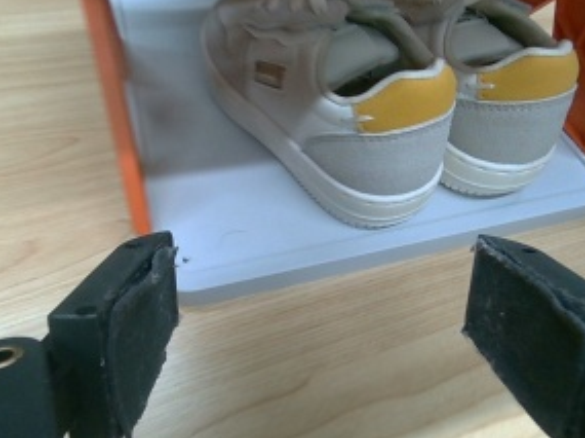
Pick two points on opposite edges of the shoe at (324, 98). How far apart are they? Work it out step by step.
True size ≈ 7.9 cm
Opposite edges: (273, 153), (401, 19)
Size in the image = √((401 − 273)² + (153 − 19)²) = 185 px
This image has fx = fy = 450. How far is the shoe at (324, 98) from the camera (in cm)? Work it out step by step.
Depth = focal length × true size / size in the image = 450 × 7.9 / 185 = 19.2 cm
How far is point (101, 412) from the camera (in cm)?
6.9
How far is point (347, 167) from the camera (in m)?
0.185
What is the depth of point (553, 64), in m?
0.176
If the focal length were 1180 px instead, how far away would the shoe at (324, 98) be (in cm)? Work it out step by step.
Depth = focal length × true size / size in the image = 1180 × 7.9 / 185 = 50.4 cm
